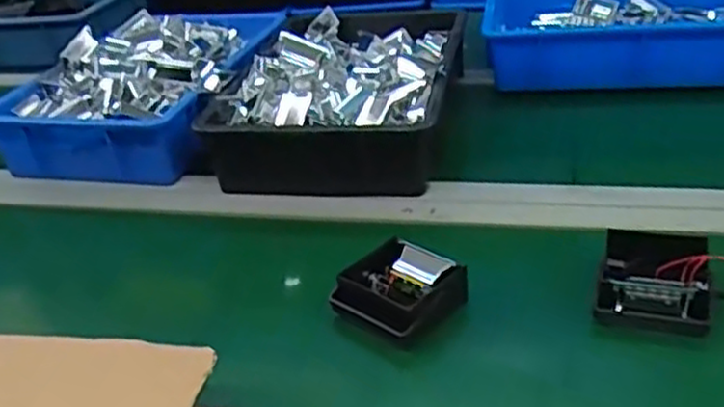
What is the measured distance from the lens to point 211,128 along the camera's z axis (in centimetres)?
85.8

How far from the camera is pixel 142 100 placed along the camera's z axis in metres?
0.974

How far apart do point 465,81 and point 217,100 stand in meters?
0.371

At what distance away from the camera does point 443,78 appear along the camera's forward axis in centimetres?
89.7

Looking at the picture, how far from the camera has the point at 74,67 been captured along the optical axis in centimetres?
104.1

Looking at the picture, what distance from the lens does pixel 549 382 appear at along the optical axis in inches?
40.44

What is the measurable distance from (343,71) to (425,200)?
21.9 centimetres

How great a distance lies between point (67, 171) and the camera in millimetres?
980

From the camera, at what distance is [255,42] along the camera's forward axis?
111.5 centimetres

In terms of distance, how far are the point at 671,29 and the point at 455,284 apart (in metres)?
0.553

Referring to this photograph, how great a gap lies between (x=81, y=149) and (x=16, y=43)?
605 mm

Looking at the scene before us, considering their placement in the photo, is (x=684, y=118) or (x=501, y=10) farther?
(x=501, y=10)

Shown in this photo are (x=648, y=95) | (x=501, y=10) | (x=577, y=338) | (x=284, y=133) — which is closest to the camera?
(x=284, y=133)

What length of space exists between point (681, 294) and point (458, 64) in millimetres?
549

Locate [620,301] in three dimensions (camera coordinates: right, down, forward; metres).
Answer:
(0.219, 0.083, 0.652)

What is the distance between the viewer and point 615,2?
47.56 inches

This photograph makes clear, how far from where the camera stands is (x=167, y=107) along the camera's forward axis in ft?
3.032

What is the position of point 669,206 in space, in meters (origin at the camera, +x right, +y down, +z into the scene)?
(0.324, 0.004, 0.810)

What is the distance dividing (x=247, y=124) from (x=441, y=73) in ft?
0.777

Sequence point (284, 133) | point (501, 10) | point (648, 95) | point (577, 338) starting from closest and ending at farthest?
point (284, 133)
point (577, 338)
point (648, 95)
point (501, 10)

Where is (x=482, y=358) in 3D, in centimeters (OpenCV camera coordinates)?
(16.7, 21.4, 106.4)

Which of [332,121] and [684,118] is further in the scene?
[684,118]

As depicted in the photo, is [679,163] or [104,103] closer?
[104,103]
